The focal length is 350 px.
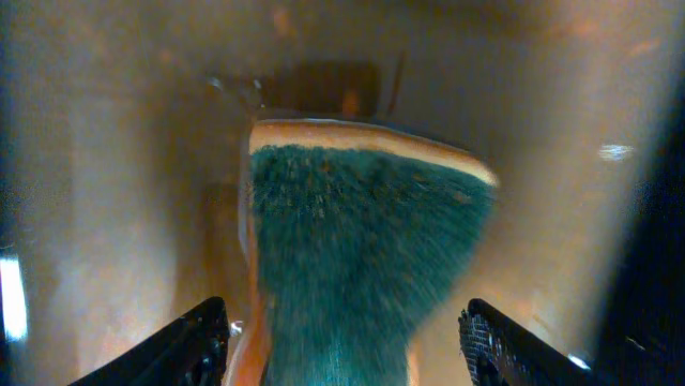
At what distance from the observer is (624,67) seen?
9.6cm

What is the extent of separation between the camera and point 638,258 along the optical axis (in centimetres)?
10.9

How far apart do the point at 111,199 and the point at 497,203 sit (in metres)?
0.11

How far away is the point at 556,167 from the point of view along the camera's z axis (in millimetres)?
102

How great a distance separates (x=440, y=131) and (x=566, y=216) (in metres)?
0.05

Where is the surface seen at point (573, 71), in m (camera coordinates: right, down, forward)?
(0.063, -0.034, 0.095)

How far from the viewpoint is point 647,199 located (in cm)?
10.5

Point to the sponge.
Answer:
[364,247]

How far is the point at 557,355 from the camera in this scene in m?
0.06

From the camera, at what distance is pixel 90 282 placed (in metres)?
0.10

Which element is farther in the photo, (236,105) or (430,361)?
(430,361)

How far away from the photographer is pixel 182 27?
3.32 inches

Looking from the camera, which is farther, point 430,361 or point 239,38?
point 430,361

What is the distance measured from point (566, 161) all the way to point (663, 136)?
0.03 m

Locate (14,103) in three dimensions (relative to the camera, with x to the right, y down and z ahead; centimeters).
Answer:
(-8.1, -2.2, 8.4)

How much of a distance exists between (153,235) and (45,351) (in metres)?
0.05

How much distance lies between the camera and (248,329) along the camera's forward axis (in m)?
0.10
